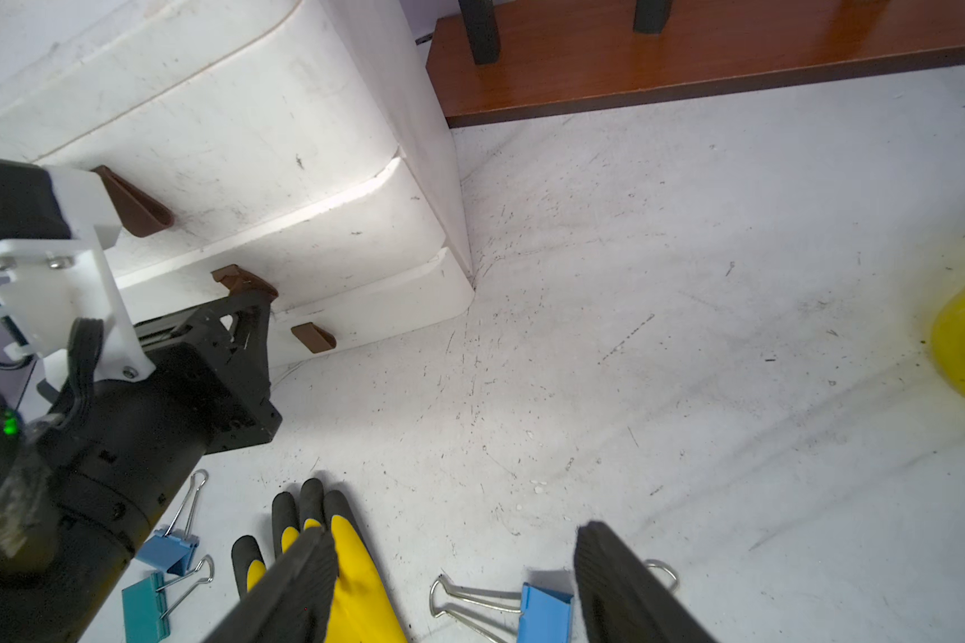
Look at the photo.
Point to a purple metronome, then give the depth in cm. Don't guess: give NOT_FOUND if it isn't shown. NOT_FOUND
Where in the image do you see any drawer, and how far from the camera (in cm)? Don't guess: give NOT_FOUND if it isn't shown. [279, 175], 20 centimetres
